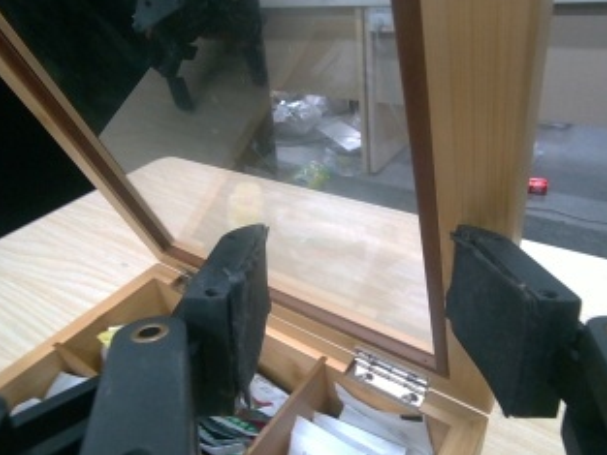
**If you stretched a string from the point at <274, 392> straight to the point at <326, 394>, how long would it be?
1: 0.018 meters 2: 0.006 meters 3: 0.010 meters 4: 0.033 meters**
4

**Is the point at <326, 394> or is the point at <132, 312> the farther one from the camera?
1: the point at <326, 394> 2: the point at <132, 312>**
2

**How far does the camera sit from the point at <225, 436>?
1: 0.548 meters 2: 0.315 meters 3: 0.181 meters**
3

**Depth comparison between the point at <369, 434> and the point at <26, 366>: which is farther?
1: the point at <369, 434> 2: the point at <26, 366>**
2

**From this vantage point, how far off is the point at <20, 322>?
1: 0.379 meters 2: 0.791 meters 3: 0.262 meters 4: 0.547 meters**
1

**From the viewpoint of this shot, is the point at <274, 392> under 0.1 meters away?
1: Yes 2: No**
2

